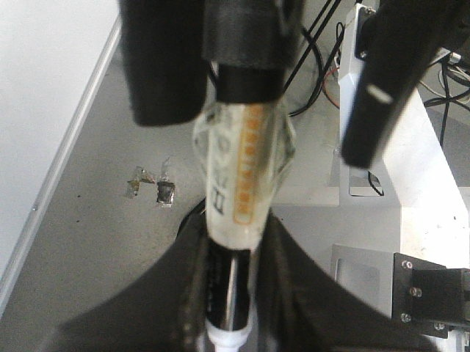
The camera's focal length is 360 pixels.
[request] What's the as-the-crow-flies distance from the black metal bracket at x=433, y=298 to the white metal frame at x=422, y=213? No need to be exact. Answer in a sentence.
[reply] The straight-line distance between the black metal bracket at x=433, y=298 and the white metal frame at x=422, y=213 is 203 millimeters.
